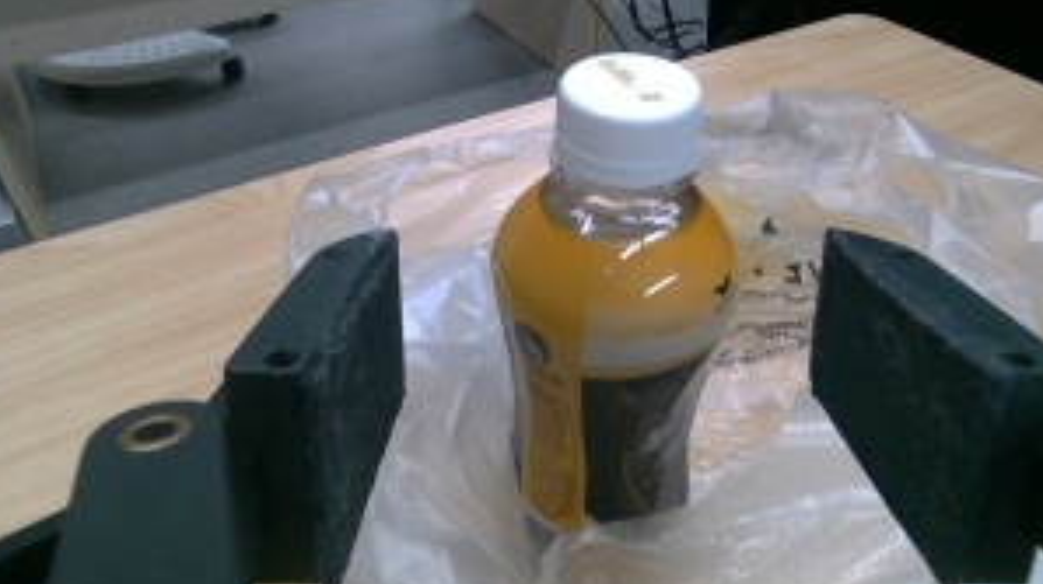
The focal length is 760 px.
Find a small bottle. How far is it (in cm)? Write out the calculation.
Location: (614, 246)
Edges: (501, 308), (734, 281)
Apparent size = sqrt((734 - 501)^2 + (308 - 281)^2) = 235 px
Real size ≈ 5.2 cm
Distance from the camera = focal length * real size / apparent size = 760 * 5.2 / 235 = 16.8 cm
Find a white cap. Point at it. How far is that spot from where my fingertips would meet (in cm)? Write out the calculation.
Where the fingertips would meet: at (594, 292), depth ≈ 11.4 cm
White cap: at (628, 110), depth ≈ 14.7 cm
Ahead = object depth - fingertip depth = 14.7 - 11.4 = 3.3 cm
Right of the fingertips ≈ 0.9 cm
Down from the fingertips ≈ -3.3 cm
Distance = sqrt(ahead^2 + right^2 + down^2) = sqrt(3.3^2 + 0.9^2 + (-3.3)^2) = 4.8 cm
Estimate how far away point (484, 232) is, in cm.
30.6
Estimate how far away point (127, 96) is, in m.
1.77
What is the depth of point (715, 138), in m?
0.31
